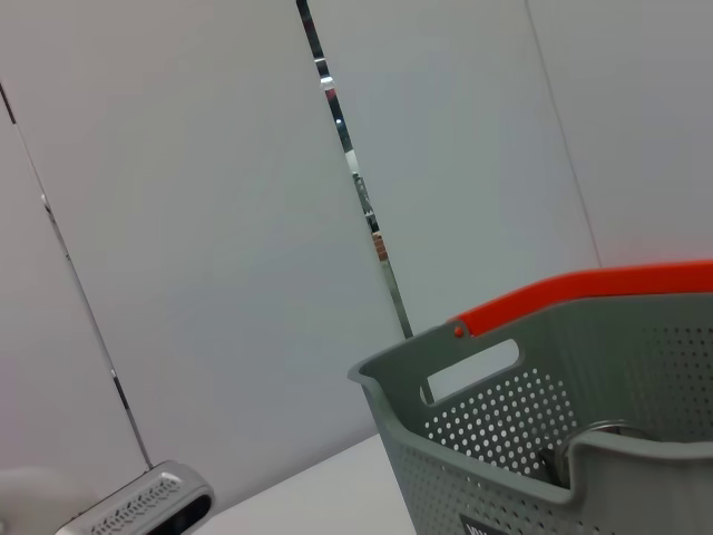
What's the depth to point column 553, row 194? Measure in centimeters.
66.8cm
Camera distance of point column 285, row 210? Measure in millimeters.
948mm
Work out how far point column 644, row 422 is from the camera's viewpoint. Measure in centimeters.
61.8cm
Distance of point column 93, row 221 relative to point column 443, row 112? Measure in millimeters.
461mm
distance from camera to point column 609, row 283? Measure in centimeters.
60.4cm
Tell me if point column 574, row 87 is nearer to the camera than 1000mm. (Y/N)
Y
